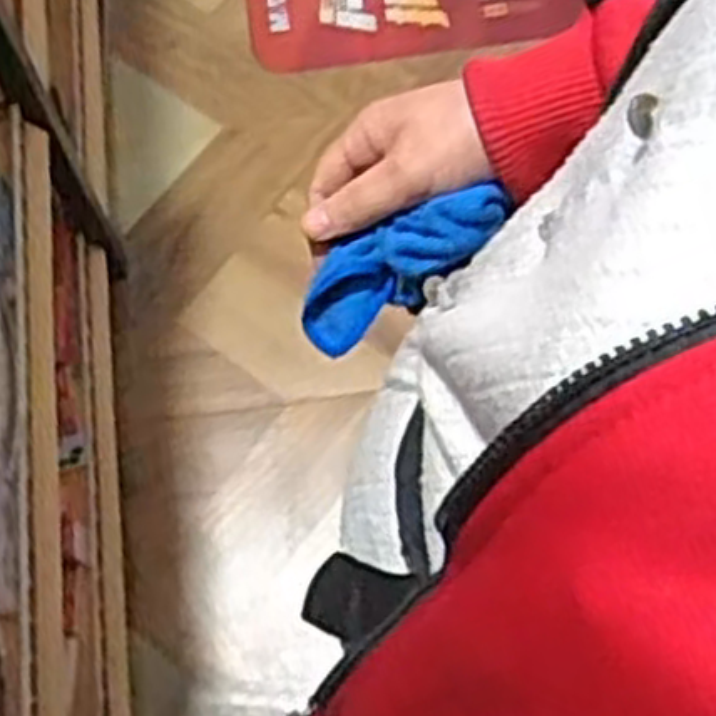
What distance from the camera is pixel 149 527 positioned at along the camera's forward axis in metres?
1.373

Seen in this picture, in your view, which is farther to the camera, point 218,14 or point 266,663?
point 218,14

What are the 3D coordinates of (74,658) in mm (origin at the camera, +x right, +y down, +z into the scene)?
(-268, 283, 1181)

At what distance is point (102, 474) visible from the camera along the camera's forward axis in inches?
51.50

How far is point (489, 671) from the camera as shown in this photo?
310mm

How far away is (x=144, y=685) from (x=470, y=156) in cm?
98.1

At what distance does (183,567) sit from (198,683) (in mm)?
123

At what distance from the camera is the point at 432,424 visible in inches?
15.86

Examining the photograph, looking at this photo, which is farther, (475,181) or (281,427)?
(281,427)

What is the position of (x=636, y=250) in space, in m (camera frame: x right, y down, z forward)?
(0.060, -0.023, 0.257)

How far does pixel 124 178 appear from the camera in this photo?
59.43 inches

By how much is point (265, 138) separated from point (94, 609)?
625mm

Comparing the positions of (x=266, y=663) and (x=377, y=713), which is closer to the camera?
(x=377, y=713)

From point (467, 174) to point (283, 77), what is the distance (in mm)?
1107

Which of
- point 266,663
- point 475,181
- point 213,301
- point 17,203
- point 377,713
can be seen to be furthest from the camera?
point 213,301

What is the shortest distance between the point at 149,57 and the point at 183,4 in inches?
3.64

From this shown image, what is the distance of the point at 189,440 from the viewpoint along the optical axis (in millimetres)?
1407

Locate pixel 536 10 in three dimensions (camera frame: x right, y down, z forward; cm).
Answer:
(23.9, -46.5, 158.8)

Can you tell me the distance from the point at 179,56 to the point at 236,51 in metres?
0.076

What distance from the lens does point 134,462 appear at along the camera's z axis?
138.9cm

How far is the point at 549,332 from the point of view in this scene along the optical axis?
0.898 feet

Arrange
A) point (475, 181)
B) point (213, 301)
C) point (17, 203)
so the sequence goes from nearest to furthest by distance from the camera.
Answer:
point (475, 181), point (17, 203), point (213, 301)

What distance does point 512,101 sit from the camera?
0.509m
